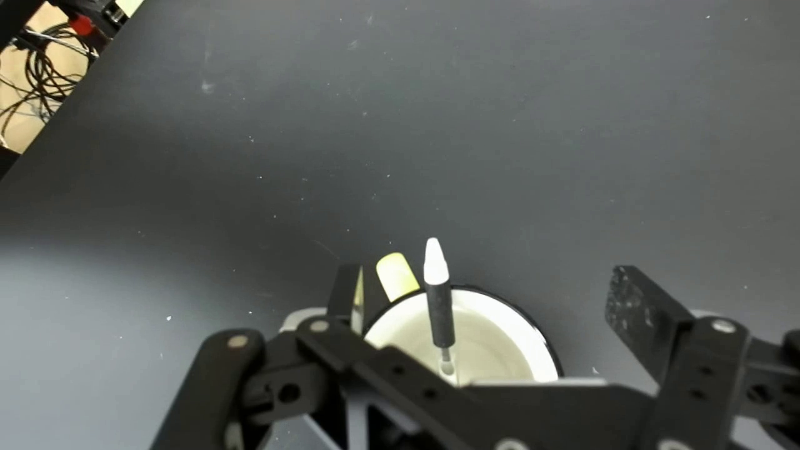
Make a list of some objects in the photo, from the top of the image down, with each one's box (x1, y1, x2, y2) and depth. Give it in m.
- black and white pen: [424, 238, 455, 376]; 0.192 m
- yellow marker: [376, 252, 420, 302]; 0.231 m
- white bowl: [364, 288, 560, 386]; 0.209 m

